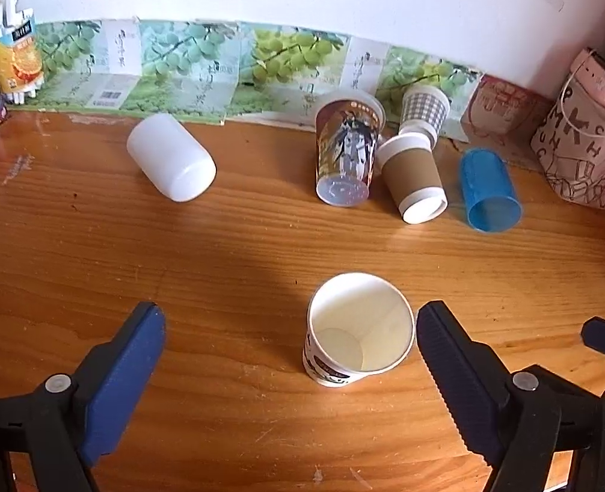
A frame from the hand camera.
From the camera, how far is the white paper cup @ (357, 338), in cm? Leave out the unit. Answer: 30.4
Which of these two is further from the camera: the wooden desk @ (45, 262), the spot at pixel (448, 314)? Answer: wooden desk @ (45, 262)
How much more remote from the camera is the spot at pixel (501, 156) than the spot at pixel (254, 231), in cm? Leave out the unit. Answer: 15.5
Any idea how far the white paper cup @ (357, 338) is from the wooden desk @ (45, 262), in cm? Leave out the unit. Answer: 29.9
